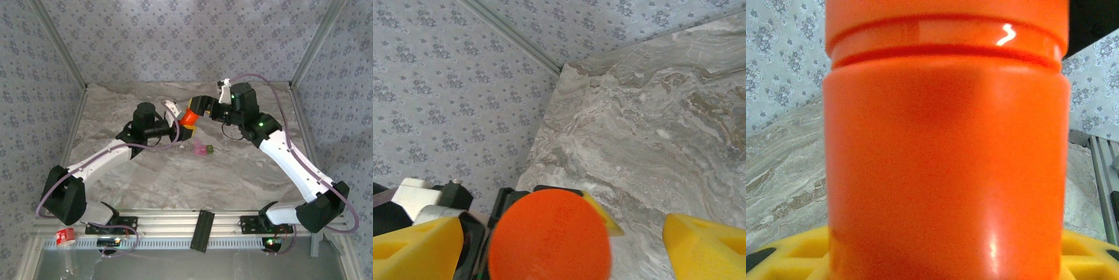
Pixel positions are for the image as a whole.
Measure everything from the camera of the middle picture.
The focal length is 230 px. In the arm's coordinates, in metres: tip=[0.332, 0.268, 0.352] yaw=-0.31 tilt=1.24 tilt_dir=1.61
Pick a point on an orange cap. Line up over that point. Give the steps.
Orange cap: at (549, 237)
Spot straight below the gripper: (563, 226)
Error right in the image ≈ -0.006 m
Error up in the image ≈ -0.004 m
Image right, in the arm's axes = (cos(yaw), sin(yaw)) = (cos(-0.31), sin(-0.31)) = (0.952, -0.305)
Image up, in the arm's axes = (-sin(yaw), cos(yaw)) = (0.305, 0.952)
Move = error right · image right + error up · image up = -0.006 · (0.952, -0.305) + (-0.004) · (0.305, 0.952) = (-0.007, -0.002) m
Goal = tip + move = (0.332, 0.268) + (-0.007, -0.002) = (0.325, 0.266) m
Length of the move = √((-0.007)² + (-0.002)²) = 0.007 m
Lined up before moving (within 0.02 m)? 0.007 < 0.02, so yes
